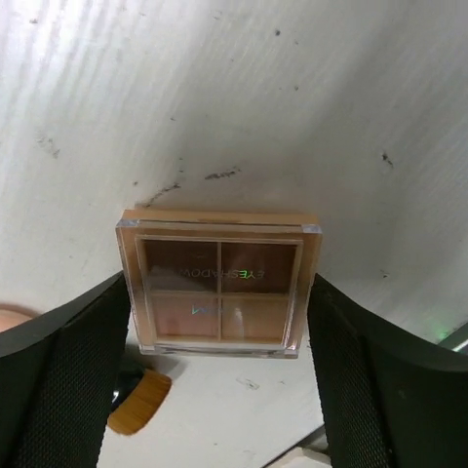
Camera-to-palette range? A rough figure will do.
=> 14 cm
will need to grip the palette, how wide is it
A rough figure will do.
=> 7 cm
